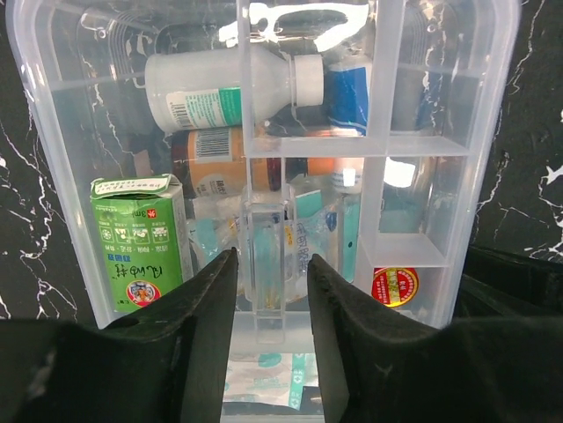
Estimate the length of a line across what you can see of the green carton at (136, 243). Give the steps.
Actual span ≈ 3.5 cm
Opposite edges: (102, 248), (187, 237)
Span in the image = √((187 - 102)² + (248 - 237)²) = 86 px
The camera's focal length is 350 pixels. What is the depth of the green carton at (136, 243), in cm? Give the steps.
Depth = focal length × actual span / span in the image = 350 × 3.5 / 86 = 14.2 cm
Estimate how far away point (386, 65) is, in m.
0.120
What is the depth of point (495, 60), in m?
0.110
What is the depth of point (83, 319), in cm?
31.7
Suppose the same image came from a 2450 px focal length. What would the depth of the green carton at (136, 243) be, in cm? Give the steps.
Depth = focal length × actual span / span in the image = 2450 × 3.5 / 86 = 99.7 cm
